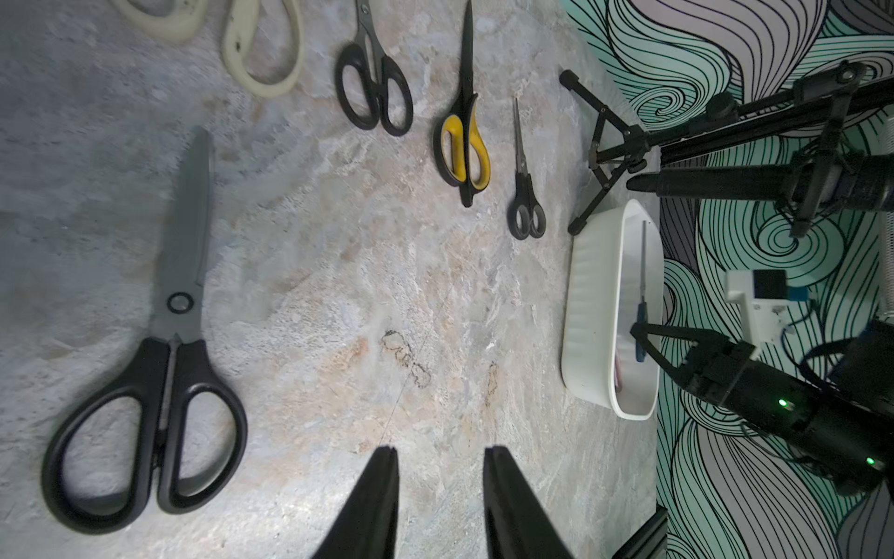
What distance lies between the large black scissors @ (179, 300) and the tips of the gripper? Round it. The gap is 0.14 m.
